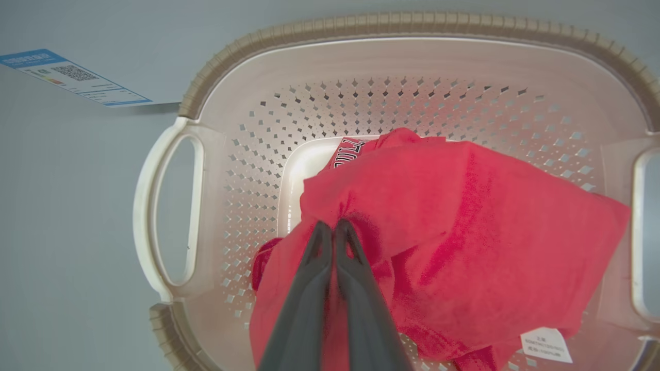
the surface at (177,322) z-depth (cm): 14
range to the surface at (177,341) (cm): 14
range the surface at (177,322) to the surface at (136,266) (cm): 17
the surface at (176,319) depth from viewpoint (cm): 14
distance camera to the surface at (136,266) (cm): 27
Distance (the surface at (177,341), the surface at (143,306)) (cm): 18
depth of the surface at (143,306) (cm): 26
